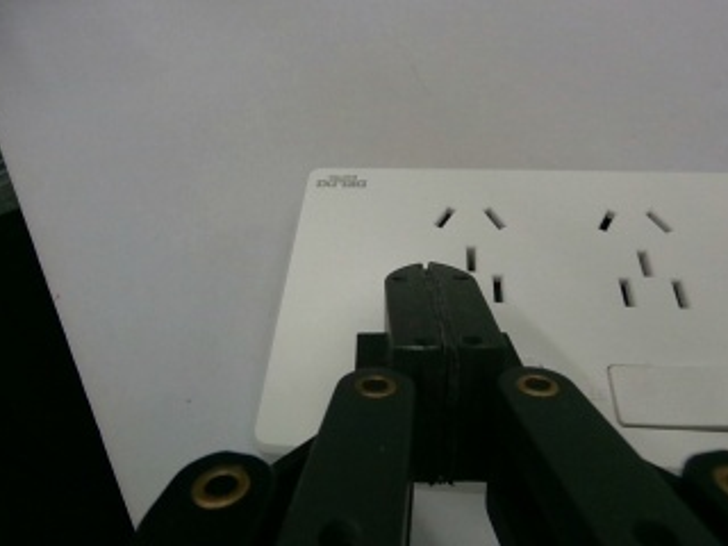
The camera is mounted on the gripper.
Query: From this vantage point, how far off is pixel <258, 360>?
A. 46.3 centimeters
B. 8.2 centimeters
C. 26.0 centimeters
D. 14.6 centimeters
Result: D
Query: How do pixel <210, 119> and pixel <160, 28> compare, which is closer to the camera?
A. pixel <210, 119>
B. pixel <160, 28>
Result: A
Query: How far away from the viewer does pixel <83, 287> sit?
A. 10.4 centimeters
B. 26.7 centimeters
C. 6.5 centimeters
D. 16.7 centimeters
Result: D
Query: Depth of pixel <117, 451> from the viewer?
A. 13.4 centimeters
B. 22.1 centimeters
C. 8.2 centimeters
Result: A
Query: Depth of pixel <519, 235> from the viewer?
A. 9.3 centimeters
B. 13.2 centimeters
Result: B
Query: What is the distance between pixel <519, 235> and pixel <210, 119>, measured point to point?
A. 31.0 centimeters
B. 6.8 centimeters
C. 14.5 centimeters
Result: C
